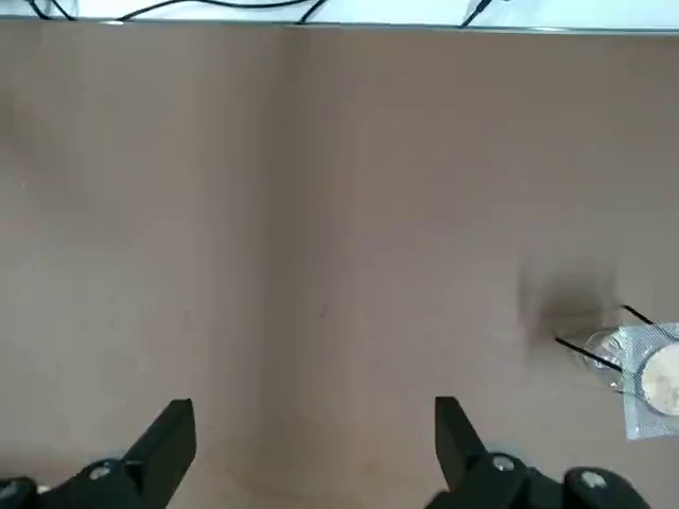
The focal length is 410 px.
i need the depth for the spot at (87, 108)
No need to be exact.
=> 55 cm
How far off is the spot at (307, 195) from whoever took this picture? No need to be exact.
=> 56 cm
Would you say the spot at (479, 127) lies more than 90 cm from where the camera is? True or false?
=> False
How much distance separates the camera from the spot at (521, 173)? No need to be exact.
=> 55 cm
